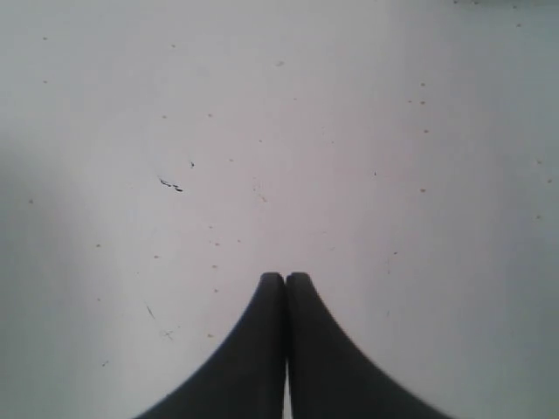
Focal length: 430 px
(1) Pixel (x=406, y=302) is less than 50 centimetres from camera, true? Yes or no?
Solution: yes
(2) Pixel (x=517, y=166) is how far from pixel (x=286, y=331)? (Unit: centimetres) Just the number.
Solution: 20.5
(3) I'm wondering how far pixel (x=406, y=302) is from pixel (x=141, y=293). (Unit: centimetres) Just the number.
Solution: 14.3
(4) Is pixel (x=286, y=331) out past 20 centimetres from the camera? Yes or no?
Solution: no
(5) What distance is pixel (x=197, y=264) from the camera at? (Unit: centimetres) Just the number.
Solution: 23.5
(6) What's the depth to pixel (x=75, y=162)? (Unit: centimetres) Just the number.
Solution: 24.6
